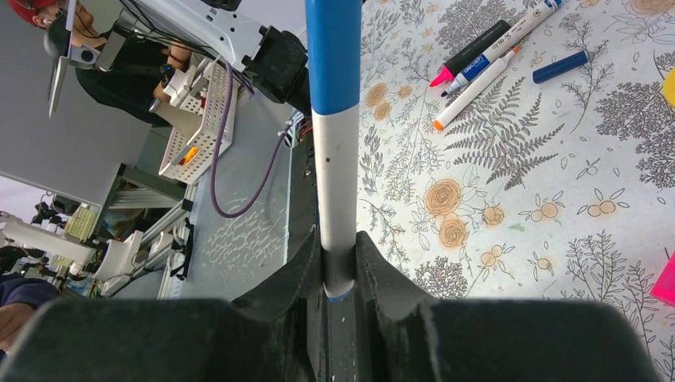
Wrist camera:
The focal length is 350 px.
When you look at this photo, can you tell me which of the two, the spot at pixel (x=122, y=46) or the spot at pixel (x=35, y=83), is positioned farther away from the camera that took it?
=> The spot at pixel (x=35, y=83).
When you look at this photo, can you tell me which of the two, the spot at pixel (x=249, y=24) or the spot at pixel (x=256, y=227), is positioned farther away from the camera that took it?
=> The spot at pixel (x=256, y=227).
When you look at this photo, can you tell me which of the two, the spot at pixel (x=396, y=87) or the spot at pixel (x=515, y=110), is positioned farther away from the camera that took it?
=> The spot at pixel (x=396, y=87).
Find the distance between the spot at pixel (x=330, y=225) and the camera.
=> Approximately 11.4cm.
